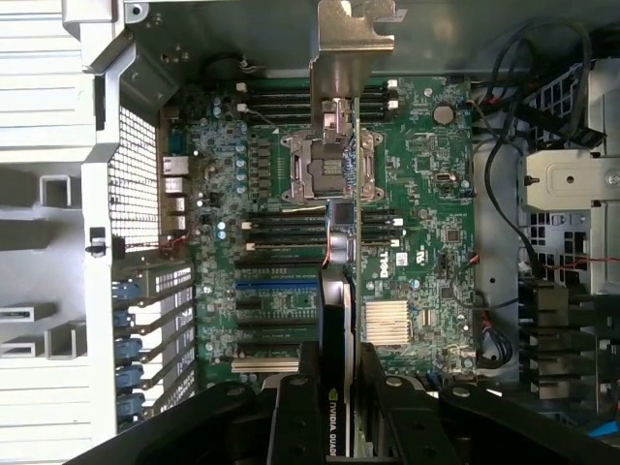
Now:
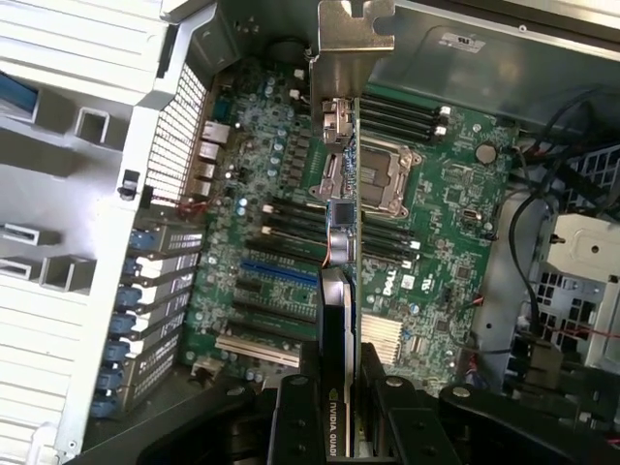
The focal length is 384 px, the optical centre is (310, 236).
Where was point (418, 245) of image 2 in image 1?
[401, 221]
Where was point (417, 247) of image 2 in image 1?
[400, 223]
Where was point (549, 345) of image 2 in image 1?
[553, 284]
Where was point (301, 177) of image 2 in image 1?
[271, 186]
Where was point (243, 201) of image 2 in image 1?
[221, 225]
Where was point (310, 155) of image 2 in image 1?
[274, 162]
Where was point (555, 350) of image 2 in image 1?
[559, 287]
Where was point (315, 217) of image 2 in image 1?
[295, 221]
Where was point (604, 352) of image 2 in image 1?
[606, 277]
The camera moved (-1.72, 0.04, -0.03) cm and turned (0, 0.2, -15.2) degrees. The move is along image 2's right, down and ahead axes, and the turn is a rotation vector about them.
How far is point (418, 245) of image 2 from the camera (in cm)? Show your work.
Match in image 1: (401, 221)
Lens distortion: small
With the camera's turn undone = (401, 221) rotated by (0, -0.2, 15.2) degrees = (400, 245)
Disparity in x = 400 - 418 = -18 px
Pixels from centre = 400 - 310 = 90 px
Depth = (focal length * move right - pixels from centre * move ahead) / disparity = (384 * (-1.72) - 90 * (-0.03)) / (-18) = (-660.48 - (-2.7)) / (-18) = -657.78 / (-18) = 36.5 cm
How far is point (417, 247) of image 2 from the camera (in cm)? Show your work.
Match in image 1: (400, 223)
Lens distortion: small
With the camera's turn undone = (400, 223) rotated by (0, -0.2, 15.2) degrees = (399, 247)
Disparity in x = 399 - 417 = -18 px
Pixels from centre = 399 - 310 = 89 px
Depth = (focal length * move right - pixels from centre * move ahead) / disparity = (384 * (-1.72) - 89 * (-0.03)) / (-18) = (-660.48 - (-2.67)) / (-18) = -657.81 / (-18) = 36.5 cm
